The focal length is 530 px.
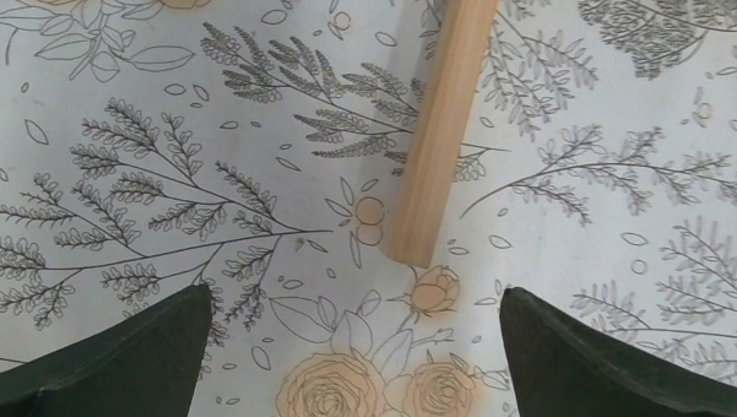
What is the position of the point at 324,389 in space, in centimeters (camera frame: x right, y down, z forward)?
(-1.6, 6.6, 18.9)

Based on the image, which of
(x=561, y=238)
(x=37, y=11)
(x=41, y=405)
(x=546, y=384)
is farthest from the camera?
(x=561, y=238)

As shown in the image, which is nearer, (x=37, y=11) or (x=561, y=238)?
(x=37, y=11)

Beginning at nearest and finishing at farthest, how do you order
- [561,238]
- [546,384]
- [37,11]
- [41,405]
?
[41,405], [546,384], [37,11], [561,238]

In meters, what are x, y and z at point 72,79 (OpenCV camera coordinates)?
(-0.098, -0.043, 0.175)

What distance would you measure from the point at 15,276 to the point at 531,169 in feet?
0.608

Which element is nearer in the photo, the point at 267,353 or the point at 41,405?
the point at 41,405

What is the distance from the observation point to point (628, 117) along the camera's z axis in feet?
0.672

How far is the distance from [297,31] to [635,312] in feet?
0.550

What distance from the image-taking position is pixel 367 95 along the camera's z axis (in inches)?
7.47

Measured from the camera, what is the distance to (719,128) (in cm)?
21.1

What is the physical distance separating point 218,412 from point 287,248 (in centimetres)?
6.4

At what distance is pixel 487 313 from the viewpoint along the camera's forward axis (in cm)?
19.8

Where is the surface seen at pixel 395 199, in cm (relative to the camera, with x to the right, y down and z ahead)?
(1.0, -0.3, 19.2)

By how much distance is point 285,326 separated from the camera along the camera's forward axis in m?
0.187

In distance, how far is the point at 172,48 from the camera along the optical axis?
17.9 centimetres

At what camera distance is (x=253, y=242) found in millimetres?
185

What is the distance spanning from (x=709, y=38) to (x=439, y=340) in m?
0.159

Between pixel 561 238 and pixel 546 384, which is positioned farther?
pixel 561 238

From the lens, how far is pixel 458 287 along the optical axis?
0.196 m

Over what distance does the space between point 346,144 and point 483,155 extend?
0.051m

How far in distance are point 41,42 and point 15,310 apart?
0.090 m

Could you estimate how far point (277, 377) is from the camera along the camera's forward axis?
187mm
